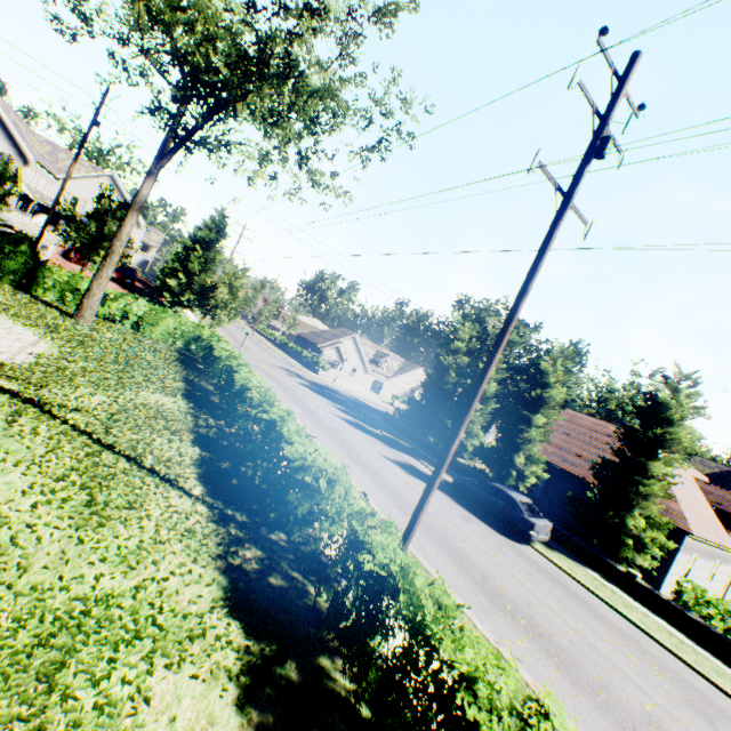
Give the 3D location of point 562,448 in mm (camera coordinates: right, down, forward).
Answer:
(13477, 5664, 25000)

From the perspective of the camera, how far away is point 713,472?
40250mm

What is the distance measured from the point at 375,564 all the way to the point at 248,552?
2782 mm

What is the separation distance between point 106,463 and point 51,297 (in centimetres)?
1703

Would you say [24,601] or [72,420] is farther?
[72,420]

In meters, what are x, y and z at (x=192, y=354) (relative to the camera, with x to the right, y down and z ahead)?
(-10.87, -0.68, 22.95)

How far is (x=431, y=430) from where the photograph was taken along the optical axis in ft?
96.1

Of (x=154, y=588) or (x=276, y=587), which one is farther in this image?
(x=276, y=587)

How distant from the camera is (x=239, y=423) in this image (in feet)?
40.1

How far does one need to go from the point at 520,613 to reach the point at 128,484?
998 centimetres

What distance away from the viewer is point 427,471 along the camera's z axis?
21.5 m

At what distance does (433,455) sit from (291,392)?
11277mm

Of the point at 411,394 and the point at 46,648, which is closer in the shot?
the point at 46,648

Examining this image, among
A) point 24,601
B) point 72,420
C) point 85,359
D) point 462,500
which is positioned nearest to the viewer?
point 24,601

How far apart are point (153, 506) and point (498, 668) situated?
6.25 metres

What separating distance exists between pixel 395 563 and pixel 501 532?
1296 centimetres

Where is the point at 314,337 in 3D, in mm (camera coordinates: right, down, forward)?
(-8370, -4608, 60188)

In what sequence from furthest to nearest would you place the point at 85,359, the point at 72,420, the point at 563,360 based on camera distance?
the point at 563,360
the point at 85,359
the point at 72,420

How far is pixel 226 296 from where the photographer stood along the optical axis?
84.4 ft

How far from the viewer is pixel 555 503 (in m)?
23.0

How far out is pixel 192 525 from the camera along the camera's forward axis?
6.86 meters

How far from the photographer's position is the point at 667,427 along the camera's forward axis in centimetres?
1783

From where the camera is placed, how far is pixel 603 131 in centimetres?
719
